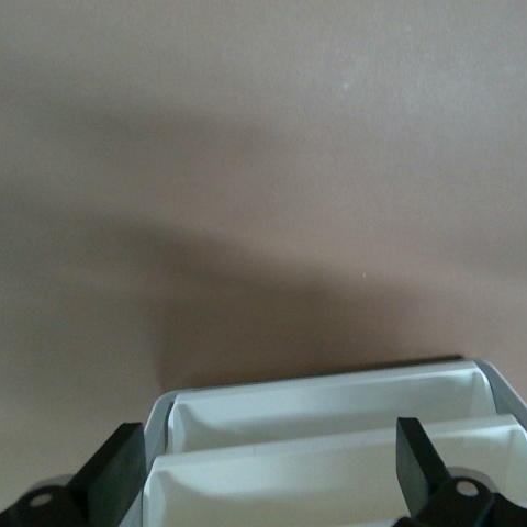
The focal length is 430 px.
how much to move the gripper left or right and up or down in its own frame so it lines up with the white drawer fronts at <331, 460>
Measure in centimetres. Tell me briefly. Move 3.1 centimetres right and 7.7 centimetres down.
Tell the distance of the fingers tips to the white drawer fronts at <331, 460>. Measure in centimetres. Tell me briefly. I estimate 14.1 centimetres.
